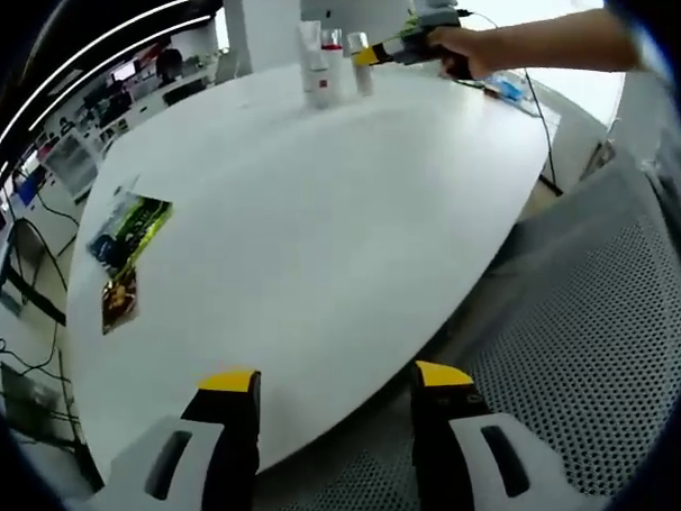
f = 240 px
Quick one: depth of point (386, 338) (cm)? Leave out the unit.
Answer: 14.7
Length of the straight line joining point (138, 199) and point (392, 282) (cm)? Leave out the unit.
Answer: 35.3
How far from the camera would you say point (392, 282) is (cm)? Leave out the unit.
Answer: 17.1
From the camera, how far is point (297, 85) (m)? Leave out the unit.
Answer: 0.546
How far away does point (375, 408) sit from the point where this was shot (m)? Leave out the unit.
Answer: 0.120
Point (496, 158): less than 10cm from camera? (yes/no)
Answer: No.
